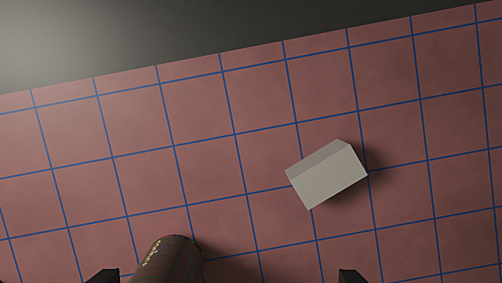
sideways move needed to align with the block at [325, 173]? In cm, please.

right 6.5 cm

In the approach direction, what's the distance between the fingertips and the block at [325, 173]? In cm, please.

roughly 13.1 cm

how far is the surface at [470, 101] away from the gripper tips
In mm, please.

roughly 270 mm

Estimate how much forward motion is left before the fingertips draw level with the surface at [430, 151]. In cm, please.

roughly 17.1 cm

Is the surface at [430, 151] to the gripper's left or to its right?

right

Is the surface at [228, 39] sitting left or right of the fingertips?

left

